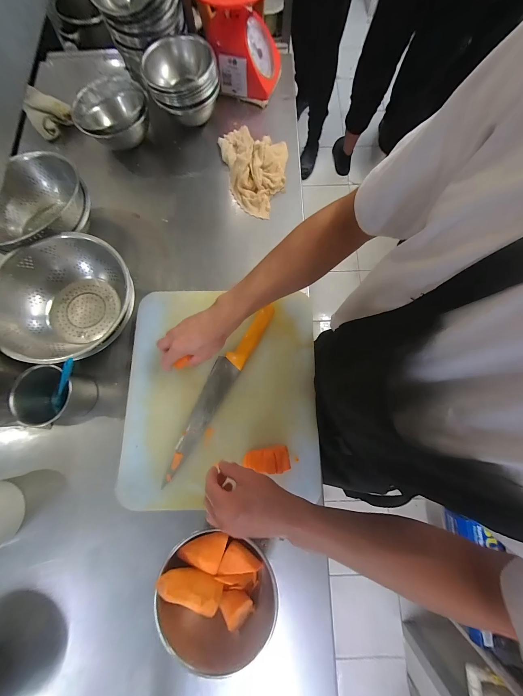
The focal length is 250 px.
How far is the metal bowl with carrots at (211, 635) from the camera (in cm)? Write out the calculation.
Edge pixels: (215, 530), (215, 678)
Real size ≈ 21.9 cm
Apparent size = 678 − 530 = 148 px
Distance = focal length × real size / apparent size = 250 × 21.9 / 148 = 37.0 cm
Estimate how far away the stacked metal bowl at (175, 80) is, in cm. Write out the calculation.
Edge pixels: (189, 34), (189, 127)
Real size ≈ 21.0 cm
Apparent size = 127 − 34 = 93 px
Distance = focal length × real size / apparent size = 250 × 21.0 / 93 = 56.5 cm
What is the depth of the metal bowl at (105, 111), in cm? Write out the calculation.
Edge pixels: (71, 113), (148, 113)
Real size ≈ 18.1 cm
Apparent size = 148 − 71 = 77 px
Distance = focal length × real size / apparent size = 250 × 18.1 / 77 = 58.8 cm
